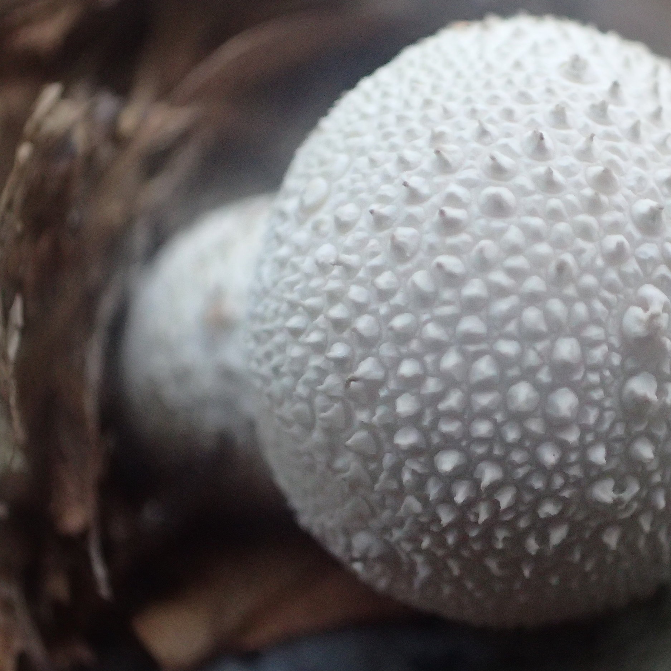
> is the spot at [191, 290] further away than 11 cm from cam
No.
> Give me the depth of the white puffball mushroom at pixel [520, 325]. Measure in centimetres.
About 6.2 cm from the camera.
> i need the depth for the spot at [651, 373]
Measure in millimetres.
It's about 62 mm away.
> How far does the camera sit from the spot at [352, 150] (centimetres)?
That's 6.8 cm.
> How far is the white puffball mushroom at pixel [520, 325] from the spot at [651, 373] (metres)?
Approximately 0.007 m.
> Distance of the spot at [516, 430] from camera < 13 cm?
Yes.
